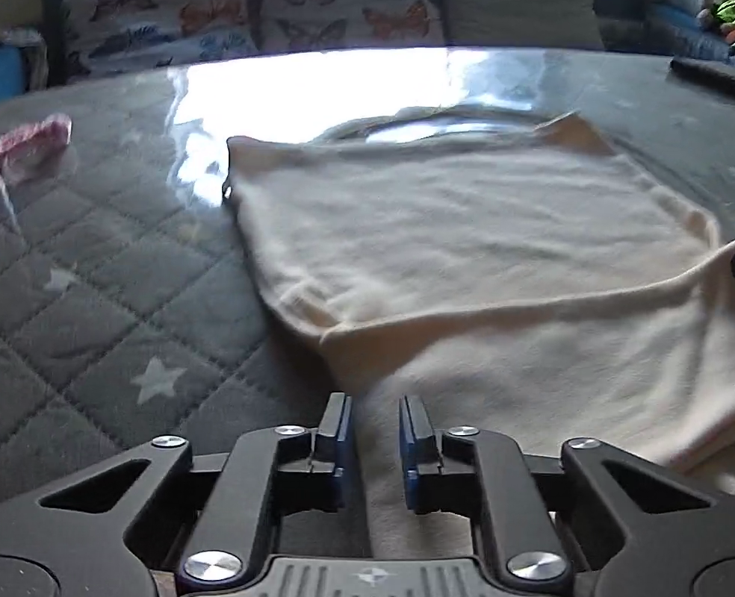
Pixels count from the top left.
| measured depth of the spot at pixel (214, 21) | 154.4 cm. |
| straight-line distance the spot at pixel (732, 409) to the spot at pixel (713, 58) | 200.6 cm. |
| camera range to the spot at pixel (252, 453) | 9.5 cm. |
| the spot at pixel (252, 453) to the spot at pixel (713, 406) straight line | 18.2 cm. |
| camera-to-spot at pixel (732, 409) distance | 18.0 cm. |
| 3D dist the spot at pixel (339, 235) to the spot at pixel (214, 21) | 157.2 cm. |
| larger camera distance the spot at pixel (339, 235) or the spot at pixel (408, 124) | The spot at pixel (408, 124). |
| the spot at pixel (713, 406) range from camera | 18.5 cm. |
